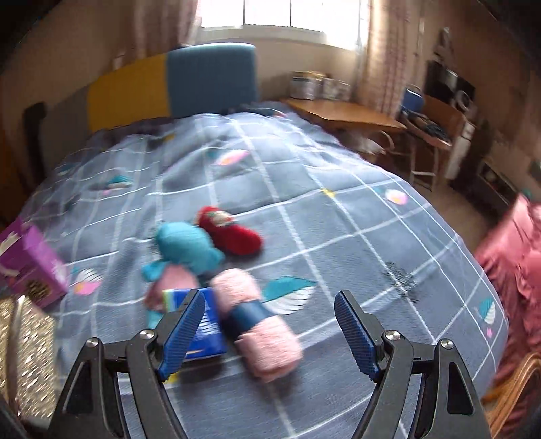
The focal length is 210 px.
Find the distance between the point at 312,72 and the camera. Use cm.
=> 89.2 cm, roughly.
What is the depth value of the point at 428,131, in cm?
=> About 97.2 cm from the camera.
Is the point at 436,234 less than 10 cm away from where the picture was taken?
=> No
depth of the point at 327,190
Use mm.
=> 384 mm or so.
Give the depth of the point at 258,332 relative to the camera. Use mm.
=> 179 mm from the camera.
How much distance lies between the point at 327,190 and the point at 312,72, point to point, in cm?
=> It comes to 99.2 cm.
